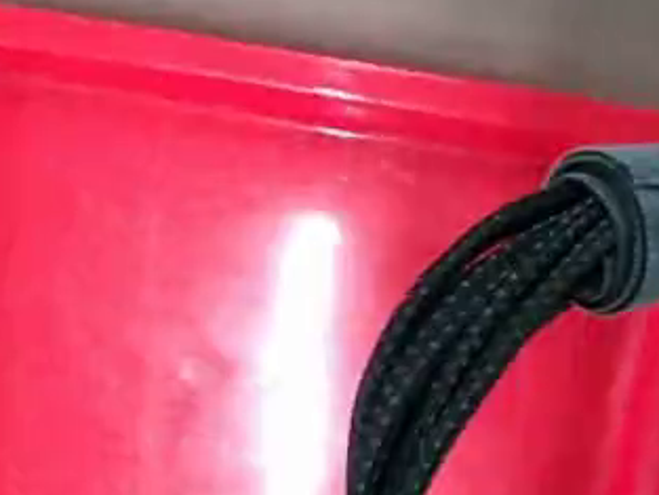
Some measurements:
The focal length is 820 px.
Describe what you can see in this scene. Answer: A bundle of dark, braided cords curves down from a rolled wrap at the right. Behind it is a shiny, smooth surface with a raised rim and a bright glare down the middle. A plain, blurry area shows along the top.
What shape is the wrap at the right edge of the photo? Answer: It is a rolled, tube-like shape with a rounded open end.
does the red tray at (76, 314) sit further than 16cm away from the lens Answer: yep
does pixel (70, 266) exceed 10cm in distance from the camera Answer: yep
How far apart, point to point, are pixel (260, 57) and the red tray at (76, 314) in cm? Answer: 13.6cm
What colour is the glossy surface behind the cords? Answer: Bright pinkish red
